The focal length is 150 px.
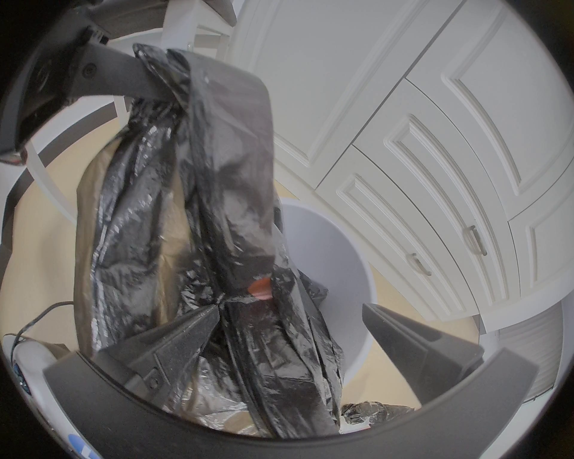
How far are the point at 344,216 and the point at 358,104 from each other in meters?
0.301

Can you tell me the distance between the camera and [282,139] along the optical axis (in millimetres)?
407

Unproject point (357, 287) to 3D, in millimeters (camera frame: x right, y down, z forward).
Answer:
(96, 79, 195)

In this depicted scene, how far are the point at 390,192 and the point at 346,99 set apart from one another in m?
0.233

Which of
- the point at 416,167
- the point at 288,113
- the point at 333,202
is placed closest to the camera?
the point at 416,167

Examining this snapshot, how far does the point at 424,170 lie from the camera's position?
248 mm

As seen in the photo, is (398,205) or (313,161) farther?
(313,161)

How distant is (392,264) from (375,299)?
1.213ft

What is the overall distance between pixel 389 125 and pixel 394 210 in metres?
0.203

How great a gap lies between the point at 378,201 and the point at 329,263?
0.248 m

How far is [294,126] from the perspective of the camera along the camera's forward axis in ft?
1.176

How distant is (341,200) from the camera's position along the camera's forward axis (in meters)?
0.424

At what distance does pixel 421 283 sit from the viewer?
41.3 cm

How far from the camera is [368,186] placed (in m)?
0.354

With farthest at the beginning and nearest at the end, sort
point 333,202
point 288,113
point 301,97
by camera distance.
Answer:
point 333,202, point 288,113, point 301,97

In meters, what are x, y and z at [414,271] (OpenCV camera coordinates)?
(0.416, 0.133, 0.408)

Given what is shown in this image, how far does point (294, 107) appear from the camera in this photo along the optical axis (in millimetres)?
322

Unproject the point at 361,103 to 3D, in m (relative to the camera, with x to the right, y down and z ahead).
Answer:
(0.152, -0.258, 0.241)

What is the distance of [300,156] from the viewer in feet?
1.351

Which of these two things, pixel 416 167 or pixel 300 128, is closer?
pixel 416 167

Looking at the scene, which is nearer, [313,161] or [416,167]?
[416,167]

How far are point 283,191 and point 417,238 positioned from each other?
437mm

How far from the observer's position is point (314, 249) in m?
0.237
